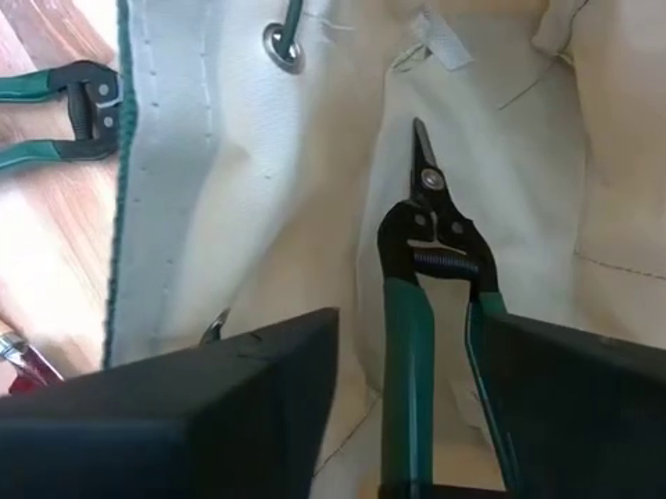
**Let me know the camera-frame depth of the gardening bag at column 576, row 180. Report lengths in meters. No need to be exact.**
approximately 0.18 meters

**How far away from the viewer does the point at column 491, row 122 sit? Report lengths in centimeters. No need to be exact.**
approximately 19 centimeters

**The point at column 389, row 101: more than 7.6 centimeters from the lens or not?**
yes

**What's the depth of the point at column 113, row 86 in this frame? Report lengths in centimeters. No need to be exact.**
approximately 22 centimeters

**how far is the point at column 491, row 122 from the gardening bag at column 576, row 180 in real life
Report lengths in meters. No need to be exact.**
approximately 0.04 meters

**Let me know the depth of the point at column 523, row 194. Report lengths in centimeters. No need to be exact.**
approximately 18 centimeters

